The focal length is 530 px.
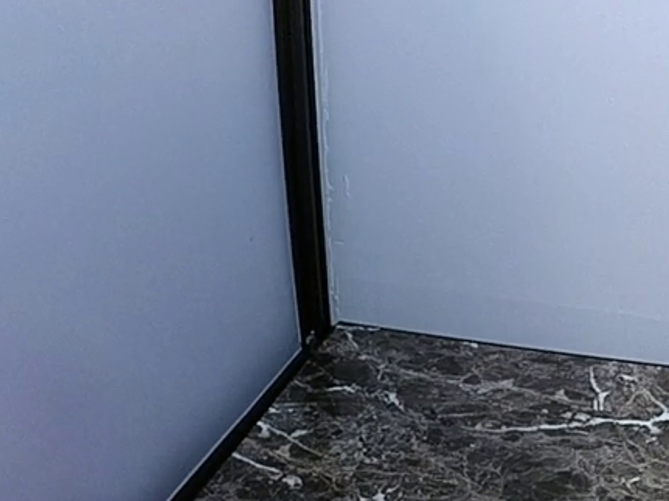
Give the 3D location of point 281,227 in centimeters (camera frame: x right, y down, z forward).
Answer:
(-5.7, -2.5, 57.7)

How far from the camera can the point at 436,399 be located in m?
0.460

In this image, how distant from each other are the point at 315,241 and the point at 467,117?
219mm

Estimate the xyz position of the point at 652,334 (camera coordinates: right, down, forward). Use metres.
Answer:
(0.335, 0.085, 0.487)

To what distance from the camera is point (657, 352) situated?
1.604 feet

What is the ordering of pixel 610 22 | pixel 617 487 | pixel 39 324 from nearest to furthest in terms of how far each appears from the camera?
1. pixel 39 324
2. pixel 617 487
3. pixel 610 22

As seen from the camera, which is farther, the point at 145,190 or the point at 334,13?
the point at 334,13

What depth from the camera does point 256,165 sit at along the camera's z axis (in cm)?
52.0

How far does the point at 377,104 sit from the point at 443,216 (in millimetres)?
135

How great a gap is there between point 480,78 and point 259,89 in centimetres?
21.6

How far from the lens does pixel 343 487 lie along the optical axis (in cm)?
36.6

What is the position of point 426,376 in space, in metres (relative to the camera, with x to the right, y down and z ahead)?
(0.088, 0.120, 0.496)

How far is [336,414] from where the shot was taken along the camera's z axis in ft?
1.476

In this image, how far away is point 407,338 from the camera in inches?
22.17

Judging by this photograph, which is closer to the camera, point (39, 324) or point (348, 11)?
point (39, 324)

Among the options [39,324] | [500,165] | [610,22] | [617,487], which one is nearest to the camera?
[39,324]

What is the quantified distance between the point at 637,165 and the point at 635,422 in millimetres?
240

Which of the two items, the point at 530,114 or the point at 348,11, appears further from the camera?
the point at 348,11

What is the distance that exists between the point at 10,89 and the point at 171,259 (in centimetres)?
19.2

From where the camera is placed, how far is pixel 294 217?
1.954ft

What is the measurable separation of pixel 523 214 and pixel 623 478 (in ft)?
0.896

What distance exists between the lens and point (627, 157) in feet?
1.473

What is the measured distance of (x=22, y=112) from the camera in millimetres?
267
